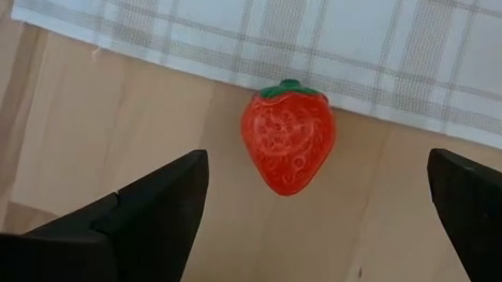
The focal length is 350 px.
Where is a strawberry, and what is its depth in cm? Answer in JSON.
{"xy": [288, 119], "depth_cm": 14.0}
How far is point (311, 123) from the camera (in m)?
0.141
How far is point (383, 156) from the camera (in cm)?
17.8
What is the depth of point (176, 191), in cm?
8.2
